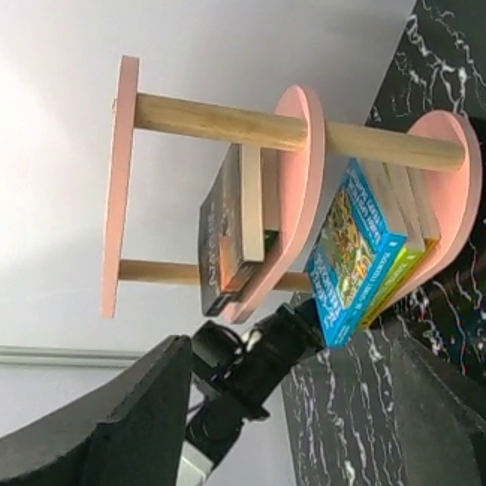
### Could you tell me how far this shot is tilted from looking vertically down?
78°

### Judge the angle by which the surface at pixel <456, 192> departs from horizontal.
2°

